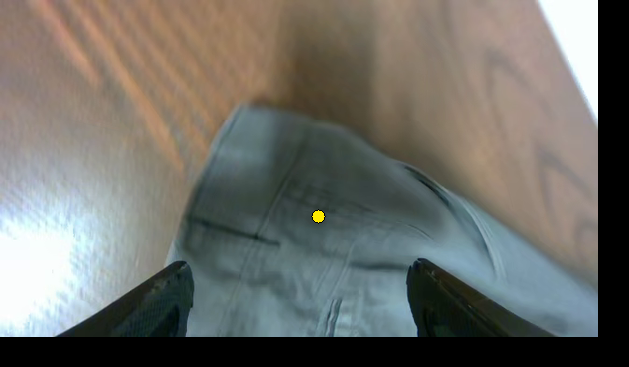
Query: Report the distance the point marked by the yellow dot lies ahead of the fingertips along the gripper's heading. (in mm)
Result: 95 mm
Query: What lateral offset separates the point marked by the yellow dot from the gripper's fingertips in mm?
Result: right: 12 mm
